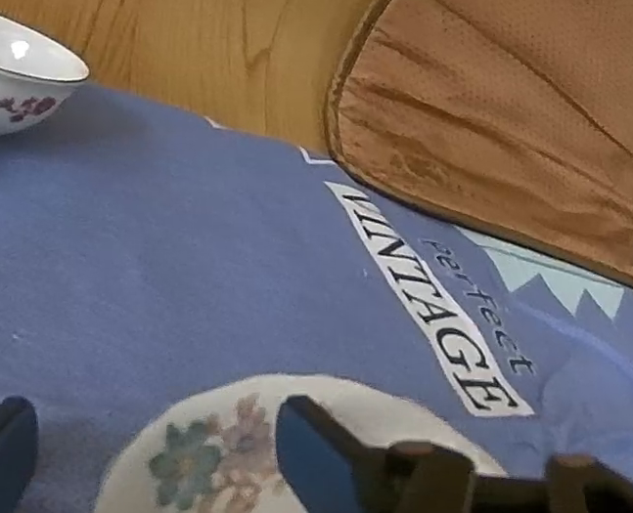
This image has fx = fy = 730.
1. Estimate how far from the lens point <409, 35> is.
46.4 cm
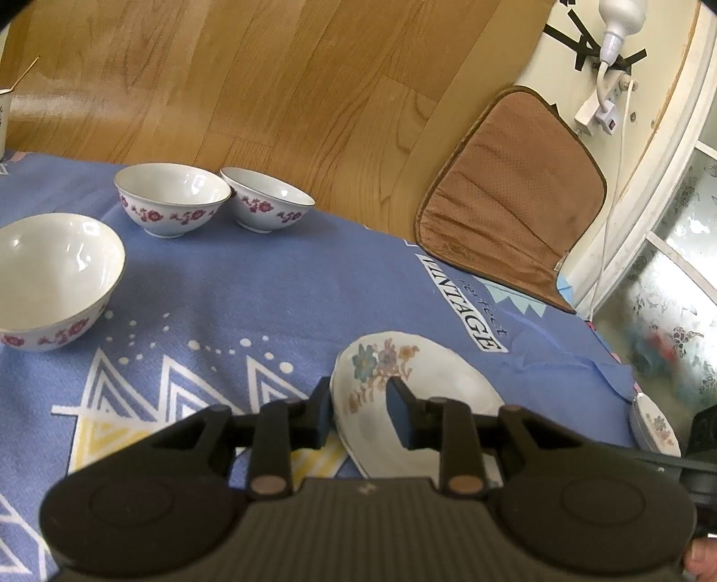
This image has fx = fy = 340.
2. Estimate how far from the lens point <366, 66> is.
33.6 cm
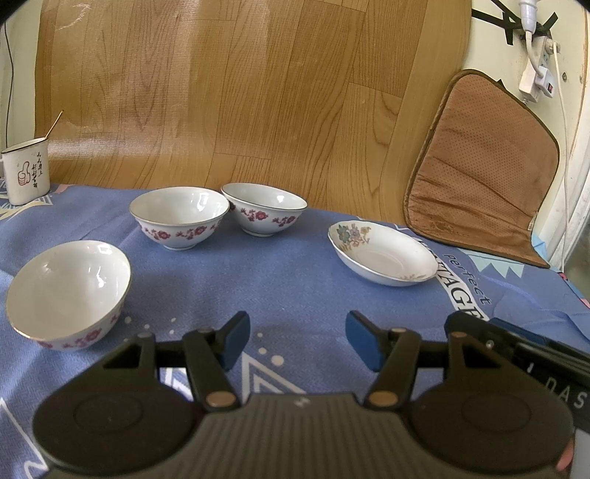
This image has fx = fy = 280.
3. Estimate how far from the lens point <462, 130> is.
36.6 cm
